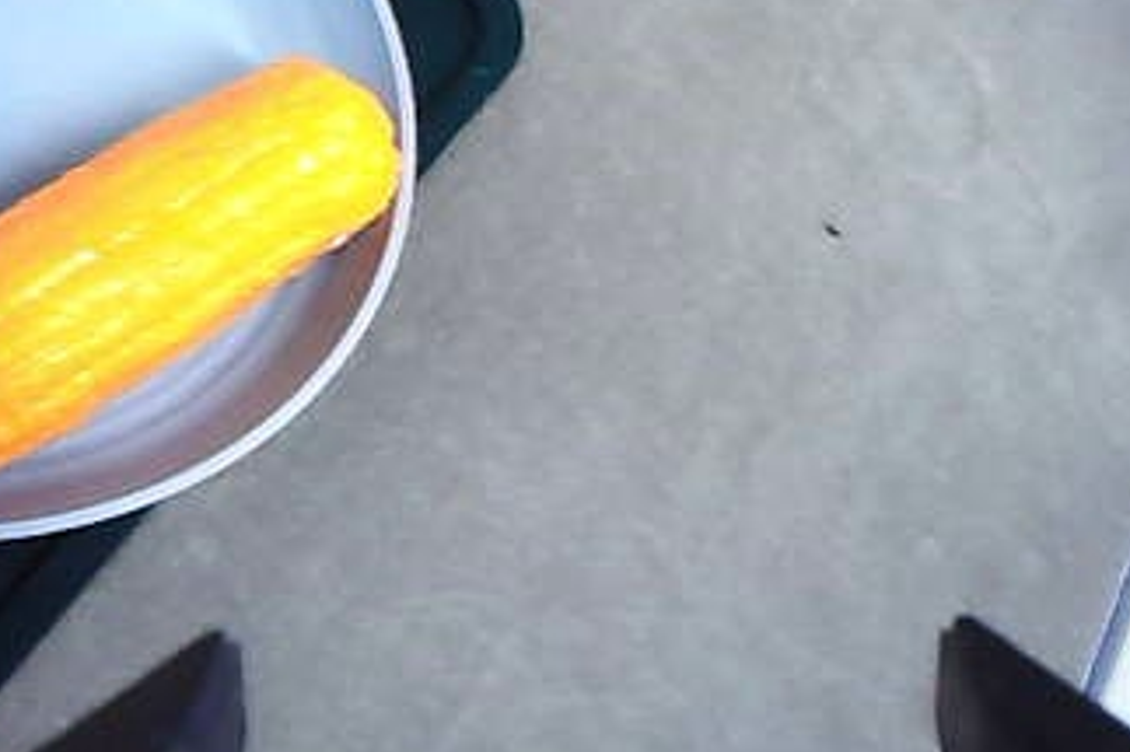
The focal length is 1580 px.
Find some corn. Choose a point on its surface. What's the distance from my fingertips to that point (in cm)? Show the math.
Where the fingertips would meet: at (609, 670), depth ~ 12.3 cm
Corn: at (138, 253), depth ~ 32.6 cm
Forward = object depth - fingertip depth = 32.6 - 12.3 = 20.3 cm
Right of the fingertips ~ -9.5 cm
Down from the fingertips ~ -3.7 cm
Straight-line distance = sqrt(forward**2 + right**2 + down**2) = sqrt(20.3**2 + (-9.5)**2 + (-3.7)**2) = 22.7 cm
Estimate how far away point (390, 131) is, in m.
0.38
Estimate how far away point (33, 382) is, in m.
0.31
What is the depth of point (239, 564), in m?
0.36
